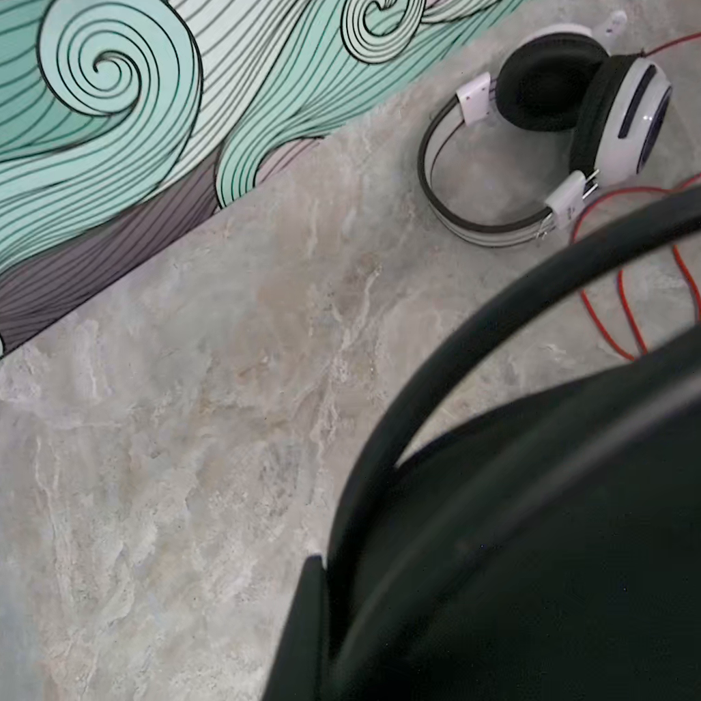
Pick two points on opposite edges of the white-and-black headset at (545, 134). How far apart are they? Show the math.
Real span ≈ 14.5 cm
Endpoints: (500, 71), (589, 194)
Apparent span = √((589 - 500)² + (194 - 71)²) = 152 px
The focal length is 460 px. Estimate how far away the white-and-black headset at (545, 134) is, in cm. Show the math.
Depth = focal length · real span / apparent span = 460 · 14.5 / 152 = 43.9 cm
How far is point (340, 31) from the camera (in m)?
0.525
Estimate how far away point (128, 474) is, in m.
0.465
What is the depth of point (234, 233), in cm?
56.2
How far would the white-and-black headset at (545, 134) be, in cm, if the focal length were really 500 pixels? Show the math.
Depth = focal length · real span / apparent span = 500 · 14.5 / 152 = 47.7 cm
